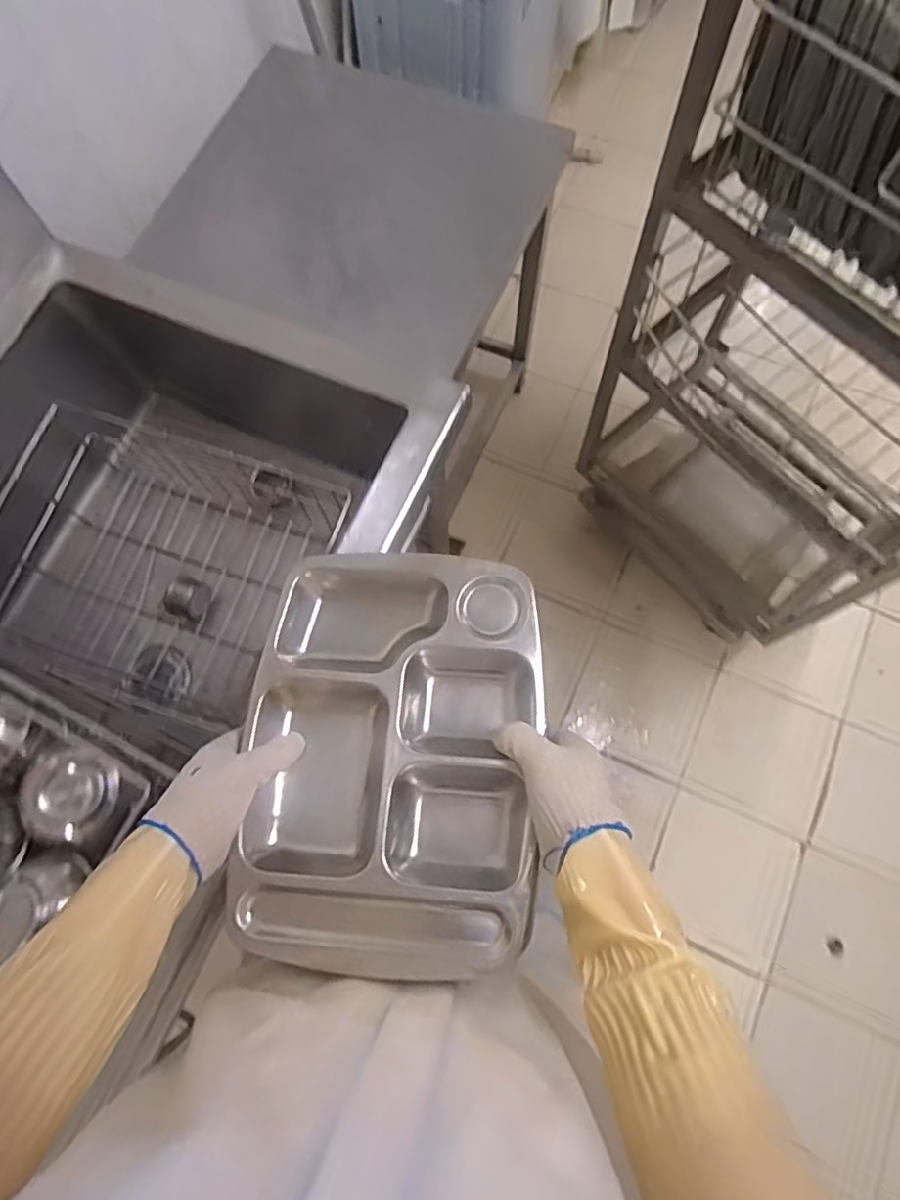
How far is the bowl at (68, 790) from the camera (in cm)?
68.7
